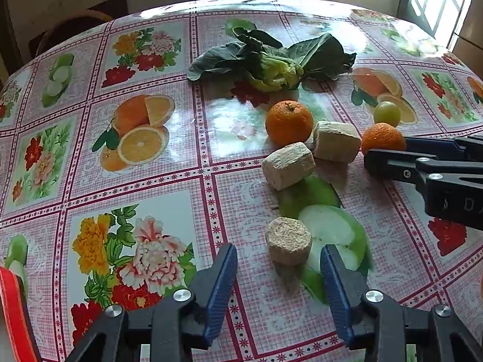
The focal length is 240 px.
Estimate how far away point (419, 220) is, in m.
0.149
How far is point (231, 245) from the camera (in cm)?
11.5
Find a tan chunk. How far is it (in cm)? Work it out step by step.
Pixel: (289, 240)
Edge pixels: (265, 238), (311, 246)
Size in pixels = √((311 − 265)² + (246 − 238)²) = 47 px
True size ≈ 2.3 cm
Depth = focal length × true size ÷ size in pixels = 240 × 2.3 ÷ 47 = 11.7 cm
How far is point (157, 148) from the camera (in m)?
0.166
